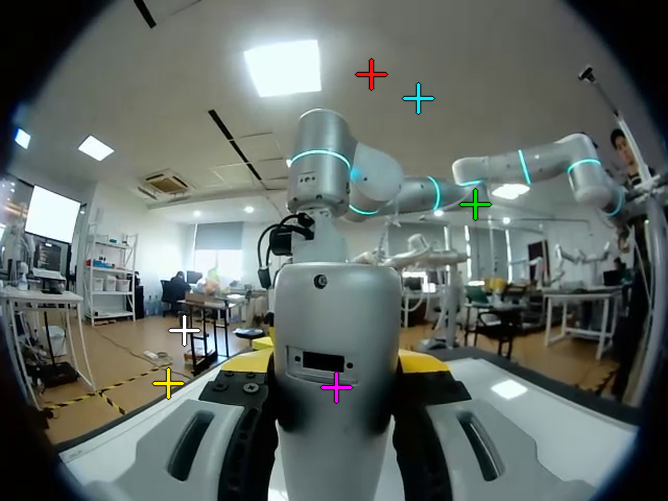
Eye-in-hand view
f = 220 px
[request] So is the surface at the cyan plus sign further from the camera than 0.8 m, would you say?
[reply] Yes.
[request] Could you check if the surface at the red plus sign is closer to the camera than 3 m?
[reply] Yes.
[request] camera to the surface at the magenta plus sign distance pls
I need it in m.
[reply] Around 0.07 m.
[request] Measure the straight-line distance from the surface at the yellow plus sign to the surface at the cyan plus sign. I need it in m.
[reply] The distance is about 3.50 m.
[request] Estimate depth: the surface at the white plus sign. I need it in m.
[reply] Close to 3.09 m.
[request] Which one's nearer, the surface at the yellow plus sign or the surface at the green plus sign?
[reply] The surface at the green plus sign is nearer.
